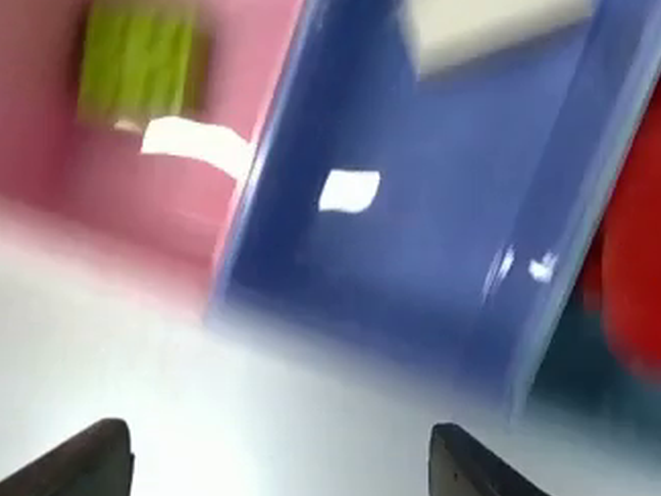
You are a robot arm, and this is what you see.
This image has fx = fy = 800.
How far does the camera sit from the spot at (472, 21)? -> 8.4 inches, roughly.
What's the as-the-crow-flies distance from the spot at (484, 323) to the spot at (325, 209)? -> Around 2.4 inches.
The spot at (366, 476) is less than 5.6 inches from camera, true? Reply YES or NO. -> NO
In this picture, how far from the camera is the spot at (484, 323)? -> Estimated at 9.1 inches.
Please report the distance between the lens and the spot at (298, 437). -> Close to 10.2 inches.
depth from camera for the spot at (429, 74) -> It's roughly 9.3 inches from the lens.
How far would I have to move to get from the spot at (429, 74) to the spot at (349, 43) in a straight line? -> I get 1.1 inches.
